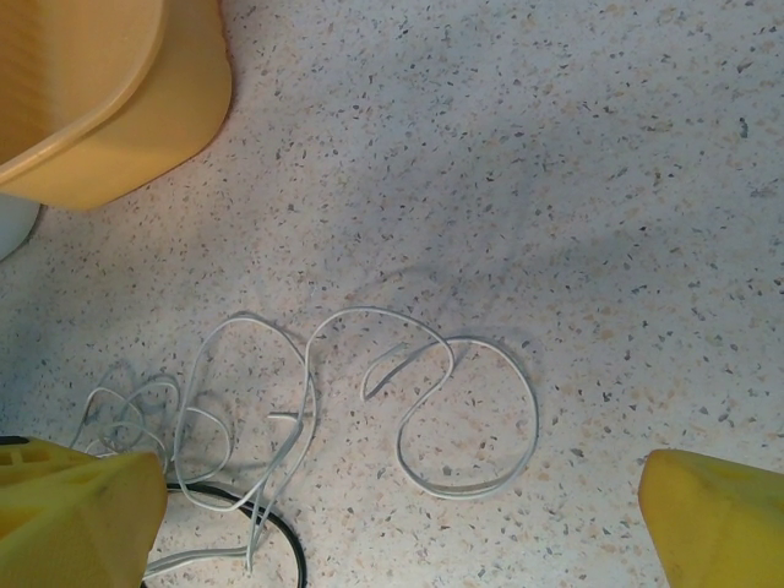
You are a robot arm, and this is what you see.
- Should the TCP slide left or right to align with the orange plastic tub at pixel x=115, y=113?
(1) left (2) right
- (1)
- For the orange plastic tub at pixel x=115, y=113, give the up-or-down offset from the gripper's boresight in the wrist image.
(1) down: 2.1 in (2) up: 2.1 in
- (2)
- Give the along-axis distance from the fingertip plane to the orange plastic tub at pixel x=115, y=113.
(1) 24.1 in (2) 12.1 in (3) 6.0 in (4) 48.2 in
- (3)
